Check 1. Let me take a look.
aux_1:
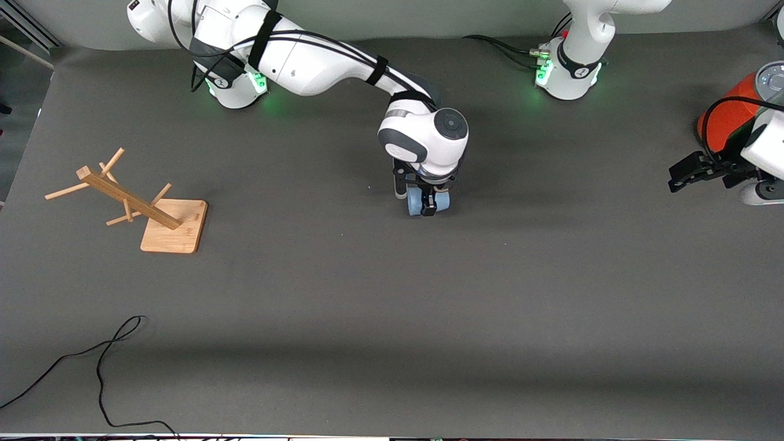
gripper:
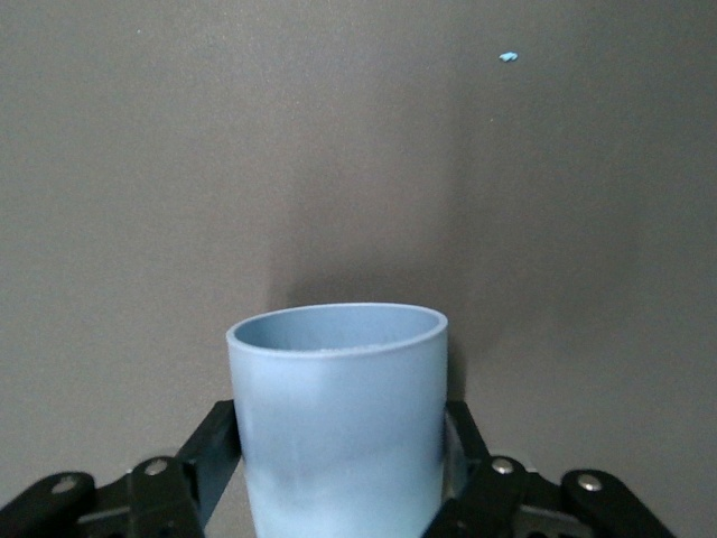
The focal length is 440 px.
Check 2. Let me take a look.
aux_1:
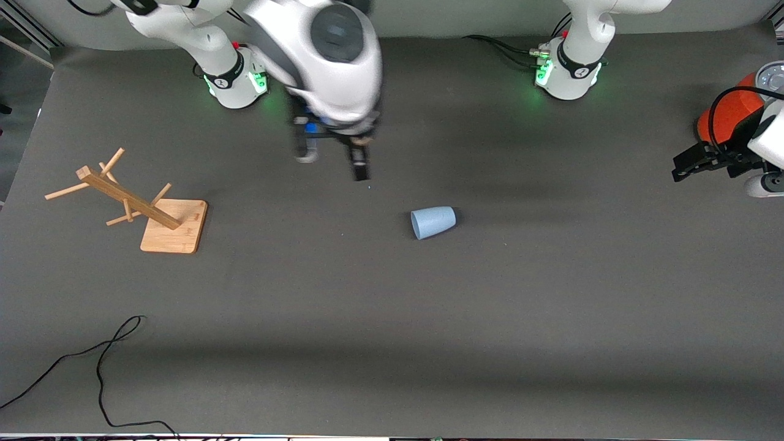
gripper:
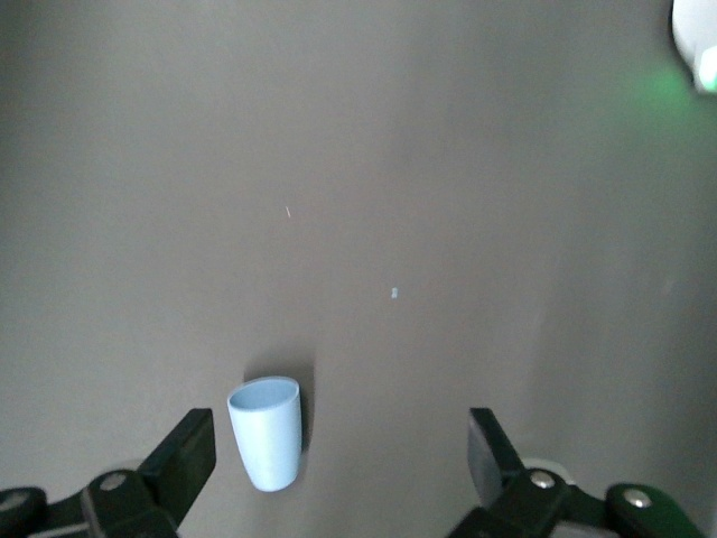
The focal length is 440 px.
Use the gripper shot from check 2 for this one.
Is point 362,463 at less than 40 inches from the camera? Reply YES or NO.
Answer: YES
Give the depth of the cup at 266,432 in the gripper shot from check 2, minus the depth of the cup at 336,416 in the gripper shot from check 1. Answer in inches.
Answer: 14
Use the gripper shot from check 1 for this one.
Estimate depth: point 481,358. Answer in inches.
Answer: 8
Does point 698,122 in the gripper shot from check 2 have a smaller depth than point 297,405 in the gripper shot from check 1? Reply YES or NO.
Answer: NO
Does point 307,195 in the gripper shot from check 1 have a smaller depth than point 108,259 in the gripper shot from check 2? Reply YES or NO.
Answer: YES
